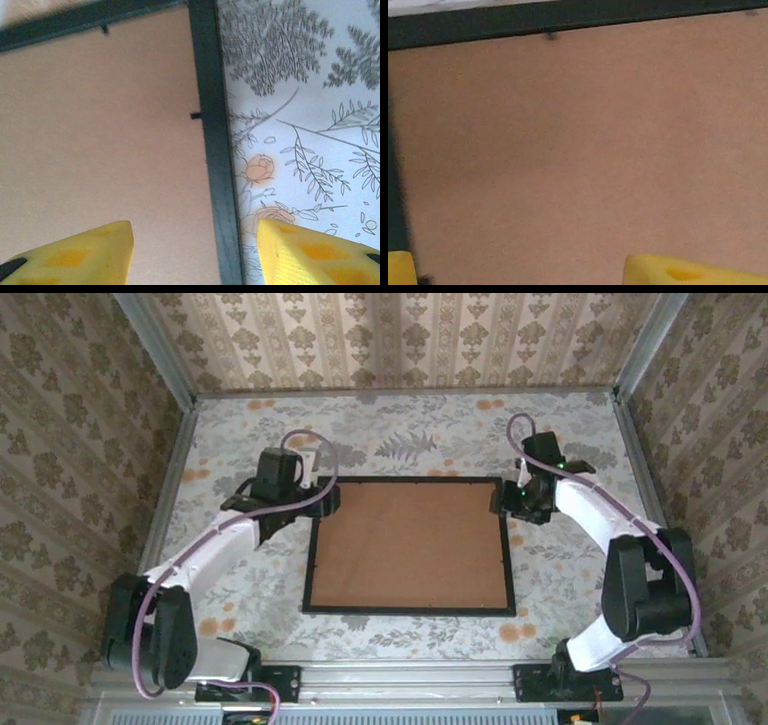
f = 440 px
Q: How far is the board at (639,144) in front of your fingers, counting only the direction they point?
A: 13.8 centimeters
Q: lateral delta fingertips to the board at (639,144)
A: 5.7 centimeters to the right
